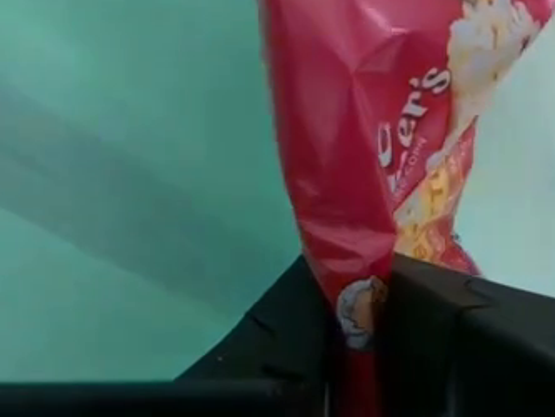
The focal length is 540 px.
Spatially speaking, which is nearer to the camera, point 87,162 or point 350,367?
point 350,367

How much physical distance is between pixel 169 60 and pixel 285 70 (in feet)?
0.35

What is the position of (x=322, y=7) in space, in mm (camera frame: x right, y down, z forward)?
(7, -29, 76)

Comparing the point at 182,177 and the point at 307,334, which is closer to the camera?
the point at 307,334

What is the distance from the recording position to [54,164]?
0.16 m

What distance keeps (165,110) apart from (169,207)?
0.03m

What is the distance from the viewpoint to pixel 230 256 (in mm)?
195

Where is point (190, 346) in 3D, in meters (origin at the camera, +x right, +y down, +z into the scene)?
(-0.030, 0.048, 0.191)

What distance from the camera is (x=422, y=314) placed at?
0.07 metres

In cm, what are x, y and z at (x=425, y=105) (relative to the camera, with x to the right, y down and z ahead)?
(2.5, -1.7, 9.0)

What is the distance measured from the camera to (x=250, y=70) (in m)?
0.19

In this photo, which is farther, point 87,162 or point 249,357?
point 87,162

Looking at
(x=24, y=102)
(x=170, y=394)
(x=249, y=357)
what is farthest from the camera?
(x=24, y=102)

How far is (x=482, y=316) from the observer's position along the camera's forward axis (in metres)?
0.06

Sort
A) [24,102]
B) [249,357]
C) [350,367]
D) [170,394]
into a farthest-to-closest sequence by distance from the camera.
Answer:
1. [24,102]
2. [350,367]
3. [249,357]
4. [170,394]

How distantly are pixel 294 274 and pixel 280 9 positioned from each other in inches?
1.66

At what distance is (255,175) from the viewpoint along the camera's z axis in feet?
0.65

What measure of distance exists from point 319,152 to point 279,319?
0.03 metres

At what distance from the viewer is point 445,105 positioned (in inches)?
3.66

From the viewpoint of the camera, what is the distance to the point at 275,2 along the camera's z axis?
77 millimetres

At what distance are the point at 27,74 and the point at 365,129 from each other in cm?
11.7

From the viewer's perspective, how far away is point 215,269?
0.632ft

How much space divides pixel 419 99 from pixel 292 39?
0.03m
